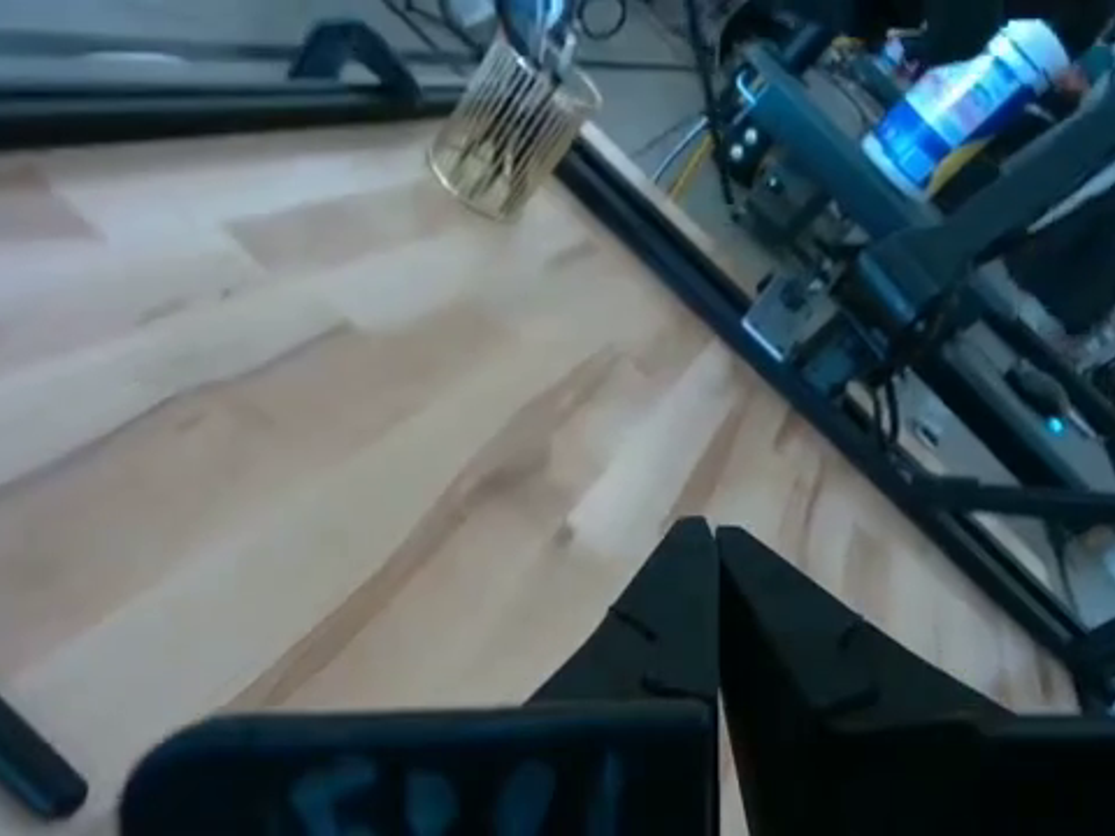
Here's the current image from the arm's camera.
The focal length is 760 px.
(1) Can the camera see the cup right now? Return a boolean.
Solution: True
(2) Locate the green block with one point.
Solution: Not in frame
